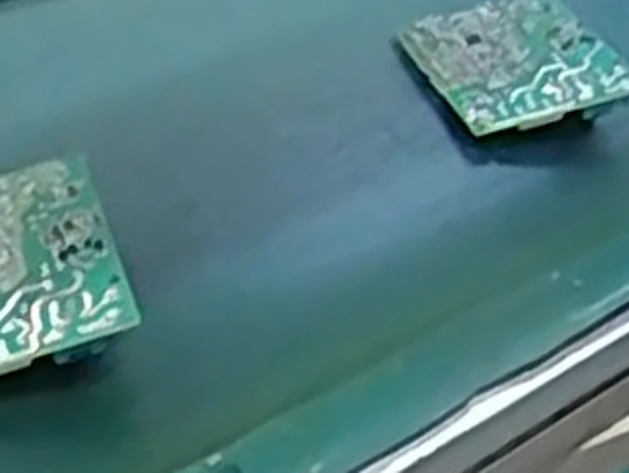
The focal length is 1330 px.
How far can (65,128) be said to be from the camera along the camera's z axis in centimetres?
69.6

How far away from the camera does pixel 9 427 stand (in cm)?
53.8

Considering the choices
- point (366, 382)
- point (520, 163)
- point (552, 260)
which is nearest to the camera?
point (366, 382)

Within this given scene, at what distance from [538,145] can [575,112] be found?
0.086 ft

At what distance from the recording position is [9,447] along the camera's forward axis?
52.7cm

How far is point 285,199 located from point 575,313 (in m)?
0.175

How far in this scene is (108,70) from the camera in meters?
0.765

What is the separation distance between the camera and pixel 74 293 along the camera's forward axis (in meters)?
0.547

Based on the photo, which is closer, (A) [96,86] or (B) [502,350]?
(B) [502,350]

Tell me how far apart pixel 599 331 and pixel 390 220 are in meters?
0.134

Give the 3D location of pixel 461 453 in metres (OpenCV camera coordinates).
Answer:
(0.061, 0.089, 0.545)

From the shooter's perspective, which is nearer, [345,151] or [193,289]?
[193,289]

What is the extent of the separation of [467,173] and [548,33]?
130 mm

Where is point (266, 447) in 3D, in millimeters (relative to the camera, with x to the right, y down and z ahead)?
(-18, 81, 505)

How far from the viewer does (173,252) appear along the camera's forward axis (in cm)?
66.2

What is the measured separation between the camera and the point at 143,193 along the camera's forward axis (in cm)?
69.7

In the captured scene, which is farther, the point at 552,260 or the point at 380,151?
the point at 380,151

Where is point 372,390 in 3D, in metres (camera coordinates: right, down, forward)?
(0.024, 0.063, 0.540)

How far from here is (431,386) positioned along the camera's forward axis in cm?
54.6

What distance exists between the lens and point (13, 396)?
1.812 feet

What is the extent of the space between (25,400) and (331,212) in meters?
0.210

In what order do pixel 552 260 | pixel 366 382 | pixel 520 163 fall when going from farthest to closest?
pixel 520 163 > pixel 552 260 > pixel 366 382

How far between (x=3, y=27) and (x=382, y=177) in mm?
237
